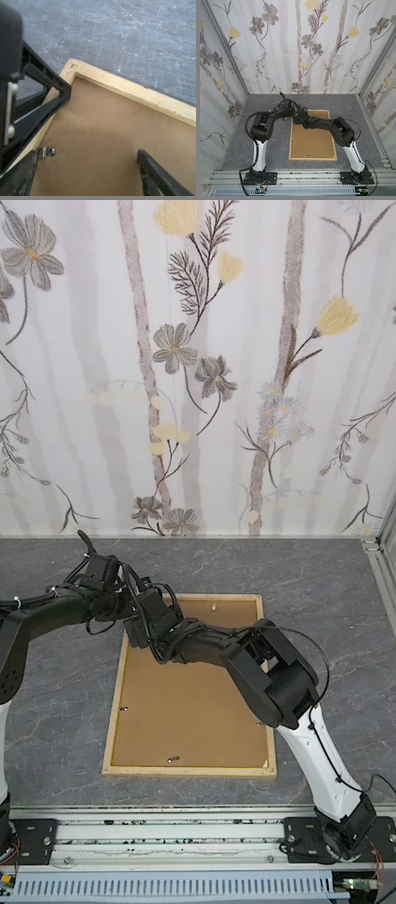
- Which way should I jog the tool to line it up with the small metal clip at (45, 152), left or right?
- Left
